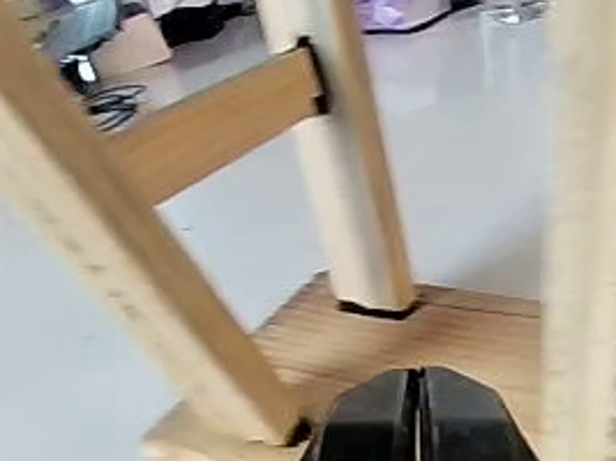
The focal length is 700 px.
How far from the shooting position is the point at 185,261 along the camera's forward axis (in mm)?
213

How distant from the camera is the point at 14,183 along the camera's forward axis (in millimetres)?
194

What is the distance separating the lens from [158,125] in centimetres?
22.3

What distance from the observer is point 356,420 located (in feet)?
0.251

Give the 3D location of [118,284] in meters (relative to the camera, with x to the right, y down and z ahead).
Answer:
(-0.053, 0.016, 0.208)

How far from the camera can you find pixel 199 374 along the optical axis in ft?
0.751

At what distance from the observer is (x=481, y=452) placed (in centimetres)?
6.8

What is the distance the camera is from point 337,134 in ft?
0.919

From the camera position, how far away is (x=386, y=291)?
0.305m

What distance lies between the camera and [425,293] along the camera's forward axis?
0.318 meters
